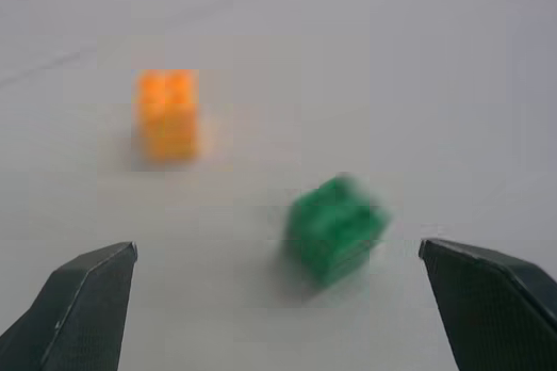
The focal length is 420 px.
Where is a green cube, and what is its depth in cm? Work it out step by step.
Location: (333, 229)
Edges: (298, 197), (363, 262)
Size in pixels = sqrt((363 - 298)^2 + (262 - 197)^2) = 92 px
Real size: about 4.0 cm
Distance = focal length * real size / size in pixels = 420 * 4.0 / 92 = 18.3 cm
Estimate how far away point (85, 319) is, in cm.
7.0
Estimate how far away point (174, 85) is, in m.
0.22
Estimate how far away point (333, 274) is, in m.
0.18
